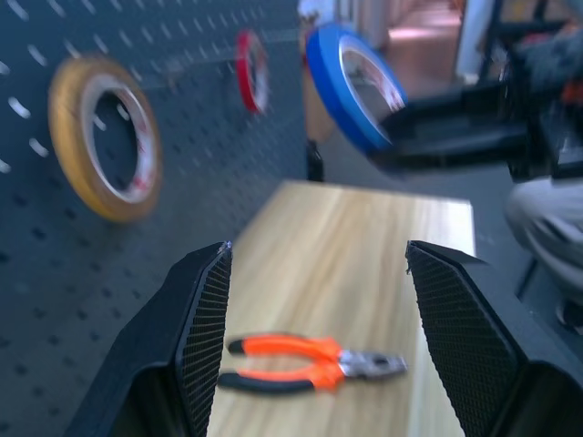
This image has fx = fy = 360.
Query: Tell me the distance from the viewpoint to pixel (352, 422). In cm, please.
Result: Depth: 26.5 centimetres.
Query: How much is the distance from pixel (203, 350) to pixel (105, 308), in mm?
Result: I get 233 millimetres.
